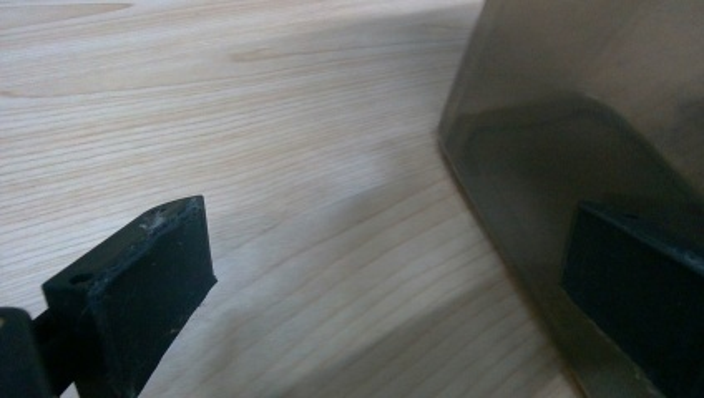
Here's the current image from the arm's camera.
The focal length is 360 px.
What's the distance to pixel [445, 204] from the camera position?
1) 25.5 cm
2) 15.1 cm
2)
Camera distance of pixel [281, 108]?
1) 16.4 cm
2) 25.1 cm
1)
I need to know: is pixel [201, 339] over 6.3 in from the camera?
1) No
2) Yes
1)
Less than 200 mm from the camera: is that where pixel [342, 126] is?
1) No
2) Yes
2)
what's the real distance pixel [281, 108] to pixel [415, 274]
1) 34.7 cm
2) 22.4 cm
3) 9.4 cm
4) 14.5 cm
3)
